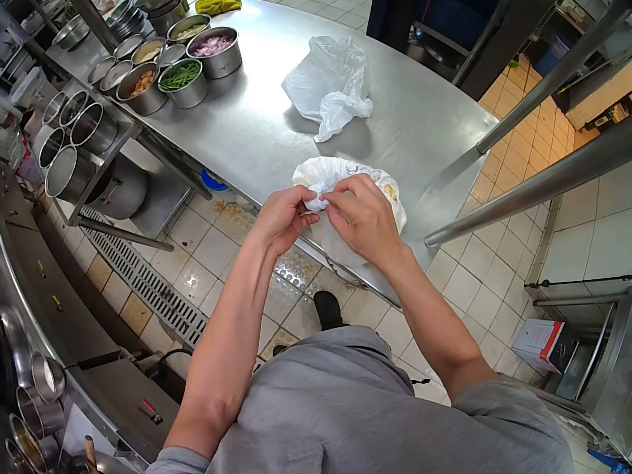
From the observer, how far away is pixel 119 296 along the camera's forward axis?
1.308 meters

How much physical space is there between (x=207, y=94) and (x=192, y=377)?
671 mm

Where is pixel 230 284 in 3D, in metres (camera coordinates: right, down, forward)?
(-0.112, 0.061, 0.346)

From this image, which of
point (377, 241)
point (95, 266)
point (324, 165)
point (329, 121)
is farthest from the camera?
point (95, 266)

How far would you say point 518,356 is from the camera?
4.023ft

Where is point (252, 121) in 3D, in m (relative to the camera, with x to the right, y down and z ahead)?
(-0.149, -0.275, 0.599)

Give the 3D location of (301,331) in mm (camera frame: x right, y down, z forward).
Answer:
(-72, 471, 1319)

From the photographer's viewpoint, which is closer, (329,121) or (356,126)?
(329,121)

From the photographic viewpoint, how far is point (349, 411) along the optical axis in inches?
8.98

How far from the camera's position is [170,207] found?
4.153 ft

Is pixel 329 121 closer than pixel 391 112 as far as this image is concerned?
Yes

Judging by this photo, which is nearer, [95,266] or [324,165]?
[324,165]

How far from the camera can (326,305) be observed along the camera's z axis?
1331 mm

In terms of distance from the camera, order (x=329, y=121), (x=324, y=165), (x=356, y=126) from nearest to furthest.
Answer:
(x=324, y=165), (x=329, y=121), (x=356, y=126)

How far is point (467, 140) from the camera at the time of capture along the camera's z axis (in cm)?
59.0

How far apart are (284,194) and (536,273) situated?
1.647 meters

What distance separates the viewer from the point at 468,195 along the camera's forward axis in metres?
0.572

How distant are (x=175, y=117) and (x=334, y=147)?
432 mm

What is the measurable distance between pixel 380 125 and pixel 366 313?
0.983 m

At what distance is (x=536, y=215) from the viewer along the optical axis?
1.385 metres

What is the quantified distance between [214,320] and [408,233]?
408mm

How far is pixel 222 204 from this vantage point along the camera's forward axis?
1.444 m

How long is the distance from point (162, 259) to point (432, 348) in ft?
4.868
